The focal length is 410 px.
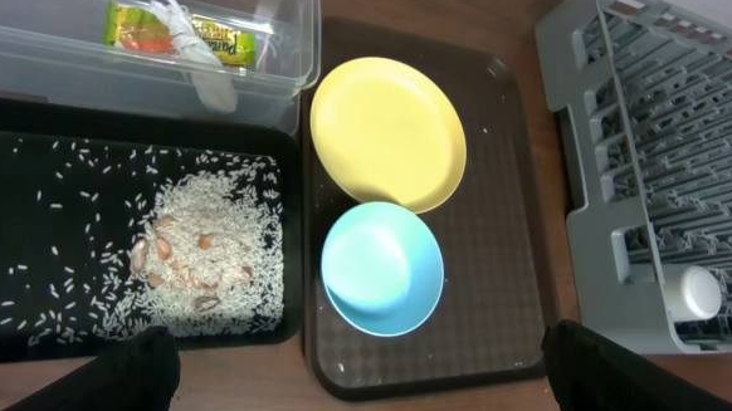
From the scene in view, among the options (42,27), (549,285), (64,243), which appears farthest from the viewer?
(549,285)

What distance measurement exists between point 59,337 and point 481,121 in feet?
1.584

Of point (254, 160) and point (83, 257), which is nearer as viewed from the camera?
point (83, 257)

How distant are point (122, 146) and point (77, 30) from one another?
0.120 meters

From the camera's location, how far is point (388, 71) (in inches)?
18.47

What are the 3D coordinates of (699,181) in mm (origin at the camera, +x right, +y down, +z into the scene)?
(471, -34, 580)

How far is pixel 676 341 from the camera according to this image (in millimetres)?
412

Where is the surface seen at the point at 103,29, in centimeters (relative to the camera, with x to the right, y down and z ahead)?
(-24.4, -16.4, 37.0)

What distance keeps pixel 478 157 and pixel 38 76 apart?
438 millimetres

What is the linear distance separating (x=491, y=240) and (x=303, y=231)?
8.93 inches

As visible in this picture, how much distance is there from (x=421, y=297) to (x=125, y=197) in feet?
0.905

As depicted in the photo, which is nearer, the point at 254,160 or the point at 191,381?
the point at 191,381

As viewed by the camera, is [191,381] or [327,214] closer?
[191,381]

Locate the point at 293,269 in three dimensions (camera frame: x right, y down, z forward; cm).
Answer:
(-6.6, 5.8, 36.9)

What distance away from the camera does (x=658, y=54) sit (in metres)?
0.638

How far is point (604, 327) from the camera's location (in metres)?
0.475

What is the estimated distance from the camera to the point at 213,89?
12.97 inches

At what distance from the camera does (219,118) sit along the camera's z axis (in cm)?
37.9

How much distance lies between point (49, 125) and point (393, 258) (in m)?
0.318

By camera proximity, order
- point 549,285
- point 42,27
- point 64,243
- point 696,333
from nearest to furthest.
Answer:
1. point 64,243
2. point 42,27
3. point 549,285
4. point 696,333

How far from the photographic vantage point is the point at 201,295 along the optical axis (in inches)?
13.37

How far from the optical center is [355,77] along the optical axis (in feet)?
1.489

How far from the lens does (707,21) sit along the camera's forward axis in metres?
0.620
